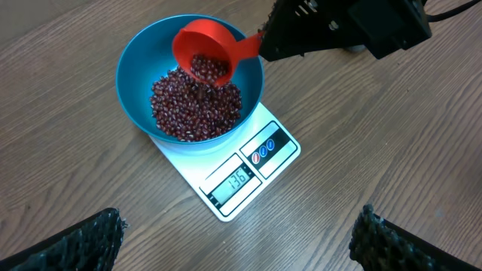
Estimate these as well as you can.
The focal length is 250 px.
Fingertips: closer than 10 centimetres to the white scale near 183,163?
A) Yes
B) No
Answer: B
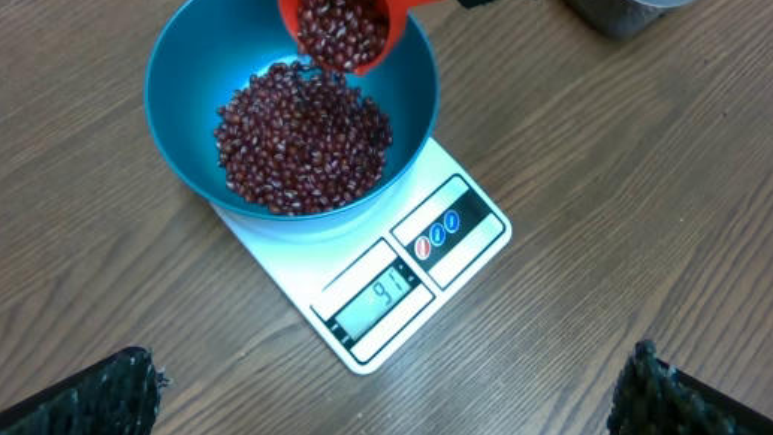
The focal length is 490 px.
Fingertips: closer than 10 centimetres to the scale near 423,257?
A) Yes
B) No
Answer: B
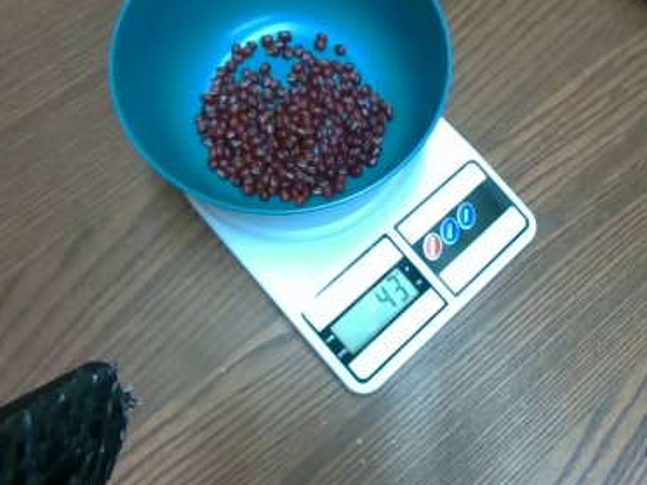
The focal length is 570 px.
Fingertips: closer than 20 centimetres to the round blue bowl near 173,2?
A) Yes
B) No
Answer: B
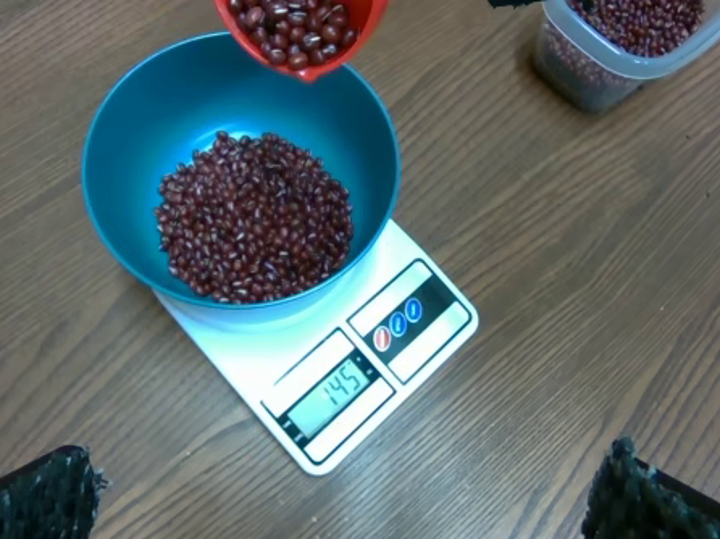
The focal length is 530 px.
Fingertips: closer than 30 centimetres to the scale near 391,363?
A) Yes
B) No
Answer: A
